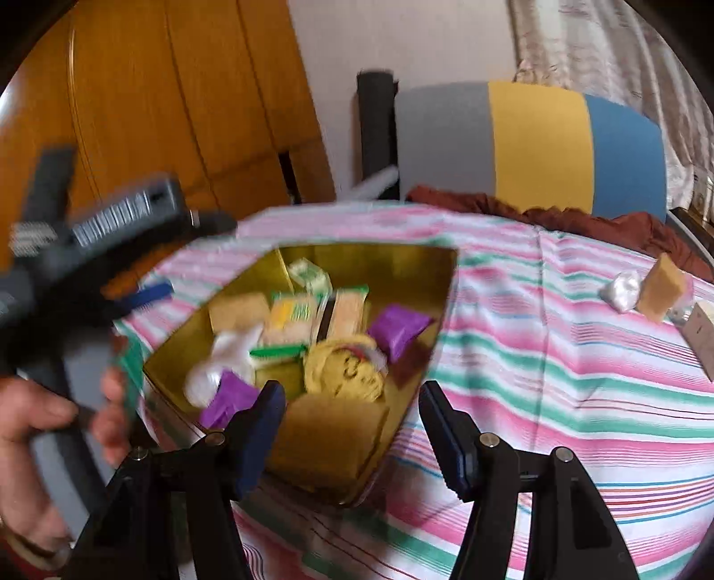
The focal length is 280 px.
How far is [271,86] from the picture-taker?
2.842 ft

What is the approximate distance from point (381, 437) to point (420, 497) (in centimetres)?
5.6

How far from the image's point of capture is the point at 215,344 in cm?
27.8

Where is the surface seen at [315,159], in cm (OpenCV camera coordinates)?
(-17.9, -77.8, 123.6)

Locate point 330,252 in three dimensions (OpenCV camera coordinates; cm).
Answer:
(-2.7, -8.1, 36.7)

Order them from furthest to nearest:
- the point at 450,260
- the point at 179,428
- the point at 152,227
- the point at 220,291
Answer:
the point at 220,291, the point at 450,260, the point at 179,428, the point at 152,227

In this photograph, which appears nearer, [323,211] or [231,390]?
[231,390]

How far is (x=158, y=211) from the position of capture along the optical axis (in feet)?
0.28

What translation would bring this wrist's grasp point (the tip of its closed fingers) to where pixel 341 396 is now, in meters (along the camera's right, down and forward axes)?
(-0.007, 0.020, 0.046)

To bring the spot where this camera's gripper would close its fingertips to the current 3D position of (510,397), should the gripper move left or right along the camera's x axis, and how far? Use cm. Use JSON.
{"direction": "right", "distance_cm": 12.3}

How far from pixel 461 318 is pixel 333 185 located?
1375 millimetres

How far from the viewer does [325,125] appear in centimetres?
120.6

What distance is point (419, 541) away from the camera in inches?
4.60

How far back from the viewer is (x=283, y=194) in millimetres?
1106

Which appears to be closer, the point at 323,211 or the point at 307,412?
the point at 307,412

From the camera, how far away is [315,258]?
0.38m

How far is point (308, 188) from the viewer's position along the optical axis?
1244mm

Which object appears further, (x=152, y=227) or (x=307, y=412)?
(x=307, y=412)

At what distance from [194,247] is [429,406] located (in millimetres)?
798

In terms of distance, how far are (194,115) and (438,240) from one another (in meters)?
0.90

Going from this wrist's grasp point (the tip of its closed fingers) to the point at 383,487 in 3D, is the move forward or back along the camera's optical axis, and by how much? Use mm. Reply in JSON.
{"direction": "forward", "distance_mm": 24}

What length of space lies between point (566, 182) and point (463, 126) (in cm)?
40.9

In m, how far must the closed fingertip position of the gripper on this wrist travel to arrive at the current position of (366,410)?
0.04

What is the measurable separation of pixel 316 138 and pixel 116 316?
1.39 m

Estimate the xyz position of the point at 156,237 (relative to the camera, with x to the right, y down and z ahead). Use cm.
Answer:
(-8.3, -3.2, 9.3)

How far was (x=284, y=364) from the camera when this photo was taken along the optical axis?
0.822 ft

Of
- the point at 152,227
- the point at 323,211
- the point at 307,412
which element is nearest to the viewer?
the point at 152,227
